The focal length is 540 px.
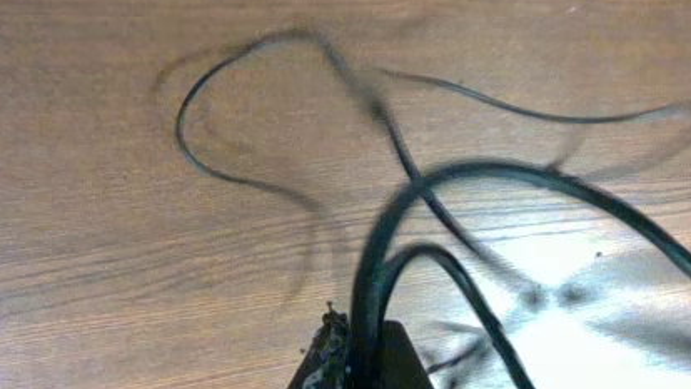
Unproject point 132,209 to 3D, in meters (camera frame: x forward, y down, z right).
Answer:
(0.338, 0.009, -0.129)

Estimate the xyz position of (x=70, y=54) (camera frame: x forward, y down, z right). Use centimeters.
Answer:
(31.4, -8.1, -15.8)

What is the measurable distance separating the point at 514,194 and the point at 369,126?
12.7cm

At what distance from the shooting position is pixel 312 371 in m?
0.08

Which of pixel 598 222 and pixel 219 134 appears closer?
pixel 219 134

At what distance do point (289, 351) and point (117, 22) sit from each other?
237 millimetres

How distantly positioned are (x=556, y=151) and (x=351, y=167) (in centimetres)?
16.5

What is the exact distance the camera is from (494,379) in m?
0.43

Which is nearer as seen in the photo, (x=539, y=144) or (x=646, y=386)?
(x=539, y=144)

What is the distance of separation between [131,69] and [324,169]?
0.13m

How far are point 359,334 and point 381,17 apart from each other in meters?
0.30

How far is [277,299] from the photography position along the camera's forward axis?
0.37 metres

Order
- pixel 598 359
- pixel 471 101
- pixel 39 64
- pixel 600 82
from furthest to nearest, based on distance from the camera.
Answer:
1. pixel 598 359
2. pixel 600 82
3. pixel 471 101
4. pixel 39 64

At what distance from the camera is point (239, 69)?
0.34 meters

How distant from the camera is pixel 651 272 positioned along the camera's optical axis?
17.87 inches

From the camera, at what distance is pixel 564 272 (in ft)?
1.41

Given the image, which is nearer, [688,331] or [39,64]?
[39,64]

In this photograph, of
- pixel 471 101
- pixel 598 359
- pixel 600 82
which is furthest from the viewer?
pixel 598 359

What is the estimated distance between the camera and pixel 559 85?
401 mm

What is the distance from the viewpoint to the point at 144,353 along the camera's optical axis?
354mm

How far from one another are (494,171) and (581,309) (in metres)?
0.14

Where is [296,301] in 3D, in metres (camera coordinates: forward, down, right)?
(0.375, 0.072, -0.033)

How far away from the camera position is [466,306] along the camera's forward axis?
16.18 inches
